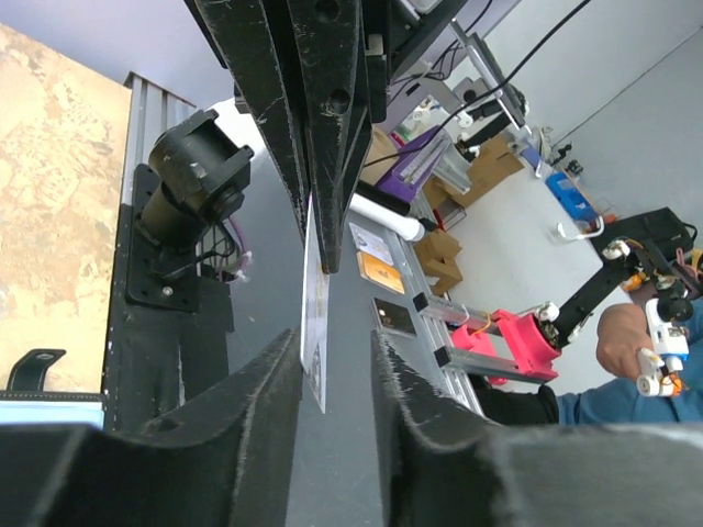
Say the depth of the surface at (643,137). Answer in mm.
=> 2597 mm
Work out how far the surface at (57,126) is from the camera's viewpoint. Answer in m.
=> 0.47 m
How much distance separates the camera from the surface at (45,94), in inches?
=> 19 in
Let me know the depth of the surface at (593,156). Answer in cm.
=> 276 cm
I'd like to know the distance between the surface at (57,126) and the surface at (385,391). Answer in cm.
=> 54 cm
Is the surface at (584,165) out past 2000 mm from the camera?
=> yes
